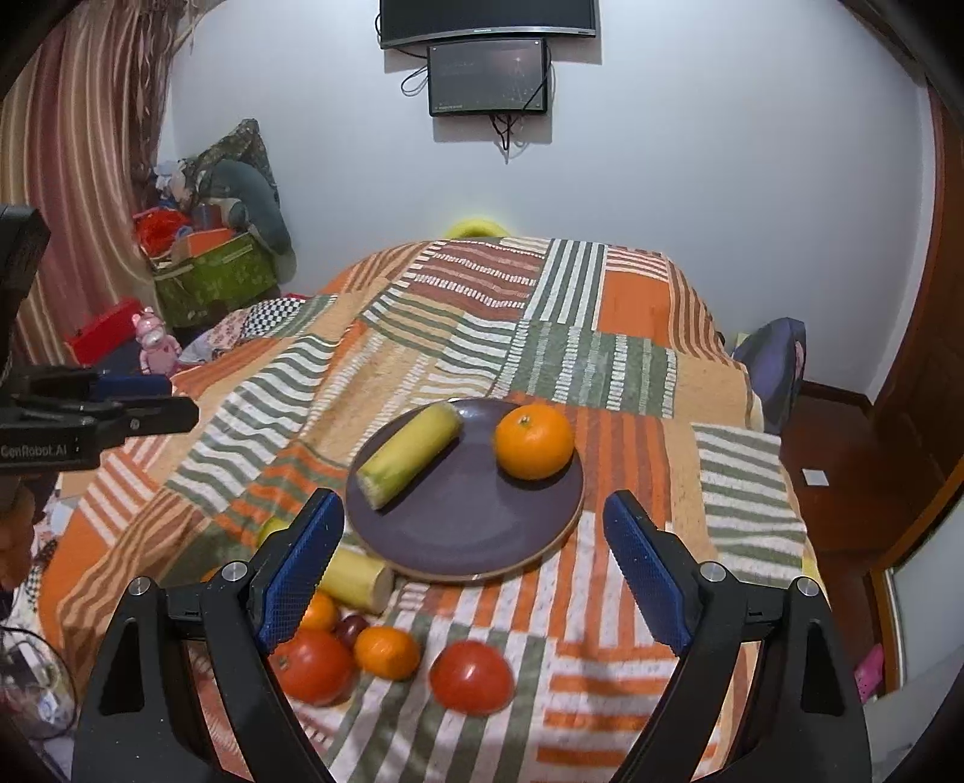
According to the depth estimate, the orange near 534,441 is twenty-seven centimetres from the camera.
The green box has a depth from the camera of one hundred twenty-five centimetres.
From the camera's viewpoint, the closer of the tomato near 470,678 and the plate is the tomato.
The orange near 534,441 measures six centimetres across.
